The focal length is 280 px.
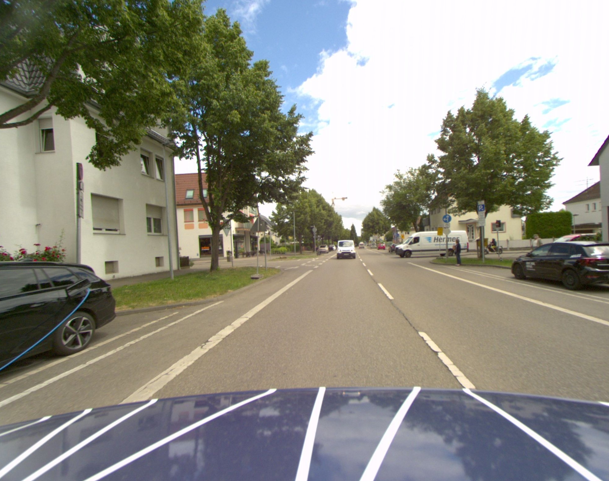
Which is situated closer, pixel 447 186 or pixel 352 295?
pixel 352 295

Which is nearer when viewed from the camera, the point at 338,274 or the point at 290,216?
the point at 338,274

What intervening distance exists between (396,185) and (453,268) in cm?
2847

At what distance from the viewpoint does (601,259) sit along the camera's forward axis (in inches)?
282

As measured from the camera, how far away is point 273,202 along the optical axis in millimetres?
19518

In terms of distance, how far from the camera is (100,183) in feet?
42.7

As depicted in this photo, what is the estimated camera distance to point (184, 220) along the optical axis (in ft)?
116

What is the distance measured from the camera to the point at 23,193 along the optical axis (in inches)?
459

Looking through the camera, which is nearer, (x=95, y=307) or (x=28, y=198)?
(x=95, y=307)

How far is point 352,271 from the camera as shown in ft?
54.4

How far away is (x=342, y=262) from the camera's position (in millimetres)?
23986

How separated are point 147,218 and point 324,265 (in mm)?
12263

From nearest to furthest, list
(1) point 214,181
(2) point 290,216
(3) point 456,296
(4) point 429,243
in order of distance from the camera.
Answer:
(3) point 456,296 → (1) point 214,181 → (4) point 429,243 → (2) point 290,216

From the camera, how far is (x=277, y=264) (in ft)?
81.9

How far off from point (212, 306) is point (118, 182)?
32.0 ft

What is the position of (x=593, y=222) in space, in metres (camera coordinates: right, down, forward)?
(39.69, -2.43, 35.69)

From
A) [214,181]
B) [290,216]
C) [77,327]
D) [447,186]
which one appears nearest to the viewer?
[77,327]

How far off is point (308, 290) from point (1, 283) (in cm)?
777

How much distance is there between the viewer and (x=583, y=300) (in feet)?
22.4

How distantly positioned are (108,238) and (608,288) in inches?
711

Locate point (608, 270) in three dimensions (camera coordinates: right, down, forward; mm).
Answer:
(8266, 814, 7006)

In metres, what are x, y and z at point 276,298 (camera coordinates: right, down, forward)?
(-0.83, 1.85, 8.96)

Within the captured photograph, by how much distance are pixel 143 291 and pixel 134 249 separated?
4910mm
